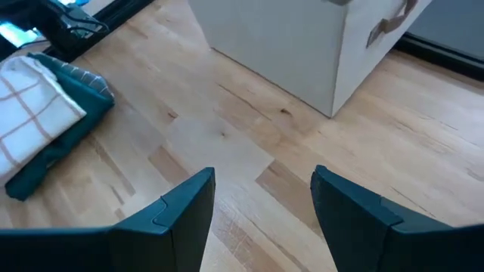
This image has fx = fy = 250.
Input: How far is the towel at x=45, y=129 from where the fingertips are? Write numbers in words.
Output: Forty-three centimetres
